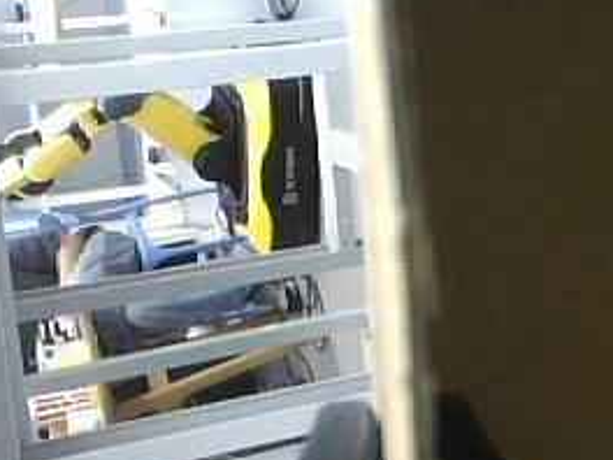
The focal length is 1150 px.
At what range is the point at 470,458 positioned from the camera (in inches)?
3.94

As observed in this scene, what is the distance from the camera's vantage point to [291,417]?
1966 mm

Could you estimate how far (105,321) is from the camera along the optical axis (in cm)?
359.4

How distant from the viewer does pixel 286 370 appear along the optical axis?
10.980 ft

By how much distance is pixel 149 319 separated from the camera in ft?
11.748

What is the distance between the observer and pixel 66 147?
142.58 inches

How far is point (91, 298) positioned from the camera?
2.958 metres

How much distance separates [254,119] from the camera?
3451 mm

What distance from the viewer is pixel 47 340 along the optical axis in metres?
3.556
